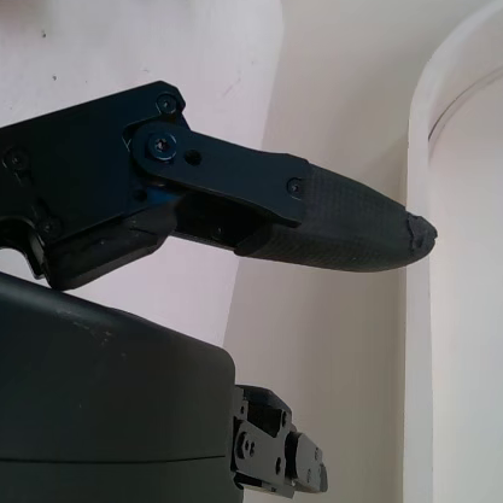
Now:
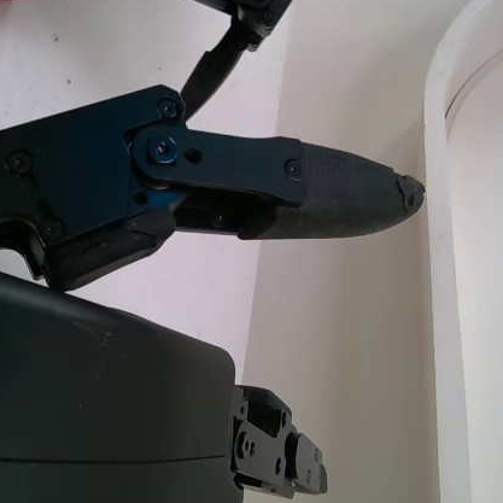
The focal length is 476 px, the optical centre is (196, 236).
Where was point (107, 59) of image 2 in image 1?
[95, 59]
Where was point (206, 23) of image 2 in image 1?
[198, 26]
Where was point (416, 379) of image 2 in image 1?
[387, 391]
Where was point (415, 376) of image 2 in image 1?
[385, 389]
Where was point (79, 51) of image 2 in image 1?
[66, 49]
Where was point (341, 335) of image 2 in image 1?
[316, 345]
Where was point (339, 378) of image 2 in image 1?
[311, 387]
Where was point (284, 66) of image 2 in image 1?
[275, 78]
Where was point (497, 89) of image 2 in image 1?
[480, 113]
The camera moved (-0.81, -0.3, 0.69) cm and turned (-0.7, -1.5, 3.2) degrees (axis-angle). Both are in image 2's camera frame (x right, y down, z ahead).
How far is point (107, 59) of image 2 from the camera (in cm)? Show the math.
In image 1: (95, 59)
Lens distortion: small
With the camera's turn undone = (95, 59) rotated by (0.7, 1.5, -3.2) degrees = (98, 59)
Disparity in x = 98 − 107 = -9 px, too small to triangulate
Estimated depth ≈ 33.4 cm
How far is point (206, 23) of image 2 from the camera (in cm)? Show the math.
In image 1: (198, 26)
Lens distortion: small
With the camera's turn undone = (198, 26) rotated by (0.7, 1.5, -3.2) degrees = (199, 19)
Disparity in x = 199 − 206 = -7 px, too small to triangulate
Estimated depth ≈ 52.1 cm
